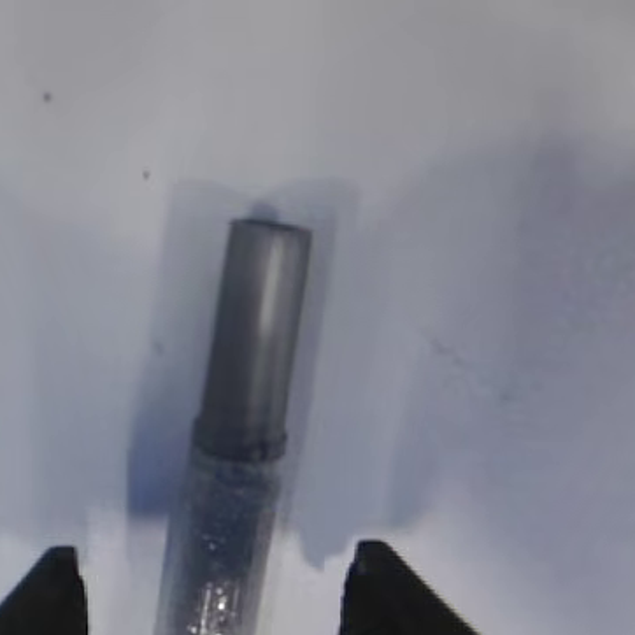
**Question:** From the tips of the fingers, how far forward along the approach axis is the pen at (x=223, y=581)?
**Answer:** Roughly 0.6cm.

